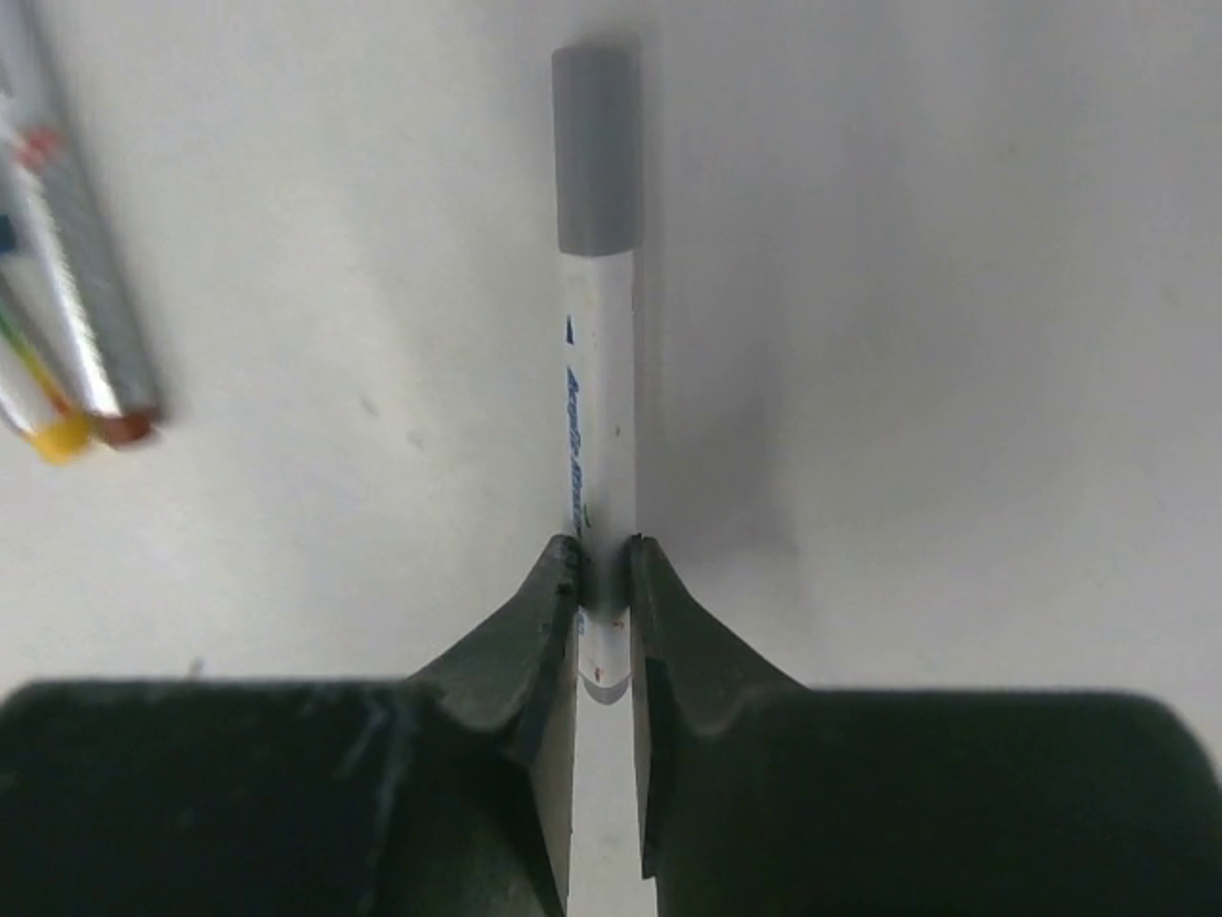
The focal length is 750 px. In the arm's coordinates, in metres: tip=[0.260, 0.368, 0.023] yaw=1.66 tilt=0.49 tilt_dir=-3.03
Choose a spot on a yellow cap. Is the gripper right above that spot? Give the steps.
Yellow cap: pixel (62, 440)
Going straight down, the gripper lands at: (607, 544)
Error right in the picture ≈ -0.101 m
Error up in the picture ≈ 0.025 m
Picture right, in the arm's axes = (cos(yaw), sin(yaw)) = (cos(1.66), sin(1.66)) = (-0.089, 0.996)
Picture up, in the arm's axes = (-sin(yaw), cos(yaw)) = (-0.996, -0.089)
Move = error right × picture right + error up × picture up = -0.101 × (-0.089, 0.996) + 0.025 × (-0.996, -0.089) = (-0.016, -0.103) m
Target = tip + move = (0.260, 0.368) + (-0.016, -0.103) = (0.244, 0.265) m
Distance to move = √((-0.016)² + (-0.103)²) = 0.104 m
Lined up (within 0.02 m)? 0.104 ≥ 0.02, so no
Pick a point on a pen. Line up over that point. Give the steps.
Pen: pixel (592, 75)
Going straight down, the gripper lands at: (607, 544)
Error right in the picture ≈ -0.002 m
Error up in the picture ≈ 0.086 m
Picture right, in the arm's axes = (cos(yaw), sin(yaw)) = (cos(1.66), sin(1.66)) = (-0.089, 0.996)
Picture up, in the arm's axes = (-sin(yaw), cos(yaw)) = (-0.996, -0.089)
Move = error right × picture right + error up × picture up = -0.002 × (-0.089, 0.996) + 0.086 × (-0.996, -0.089) = (-0.085, -0.010) m
Target = tip + move = (0.260, 0.368) + (-0.085, -0.010) = (0.175, 0.358) m
Distance to move = √((-0.085)² + (-0.010)²) = 0.086 m
Lined up to begin with (within 0.02 m)? 0.086 ≥ 0.02, so no
